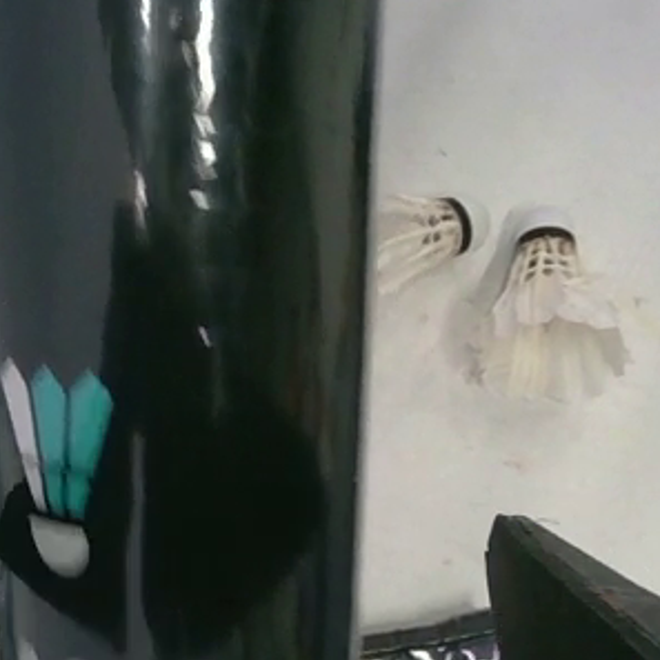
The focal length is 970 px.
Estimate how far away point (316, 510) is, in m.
0.145
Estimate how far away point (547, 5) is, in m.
0.475
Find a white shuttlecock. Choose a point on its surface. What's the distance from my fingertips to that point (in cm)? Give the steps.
Where the fingertips would meet: at (232, 532), depth ≈ 14.9 cm
White shuttlecock: at (550, 343), depth ≈ 43.0 cm
Forward = object depth − fingertip depth = 43.0 − 14.9 = 28.1 cm
Right of the fingertips ≈ 13.2 cm
Down from the fingertips ≈ -5.2 cm
Straight-line distance = √(forward² + right² + down²) = √(28.1² + 13.2² + (-5.2)²) = 31.5 cm
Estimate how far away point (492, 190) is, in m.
0.452
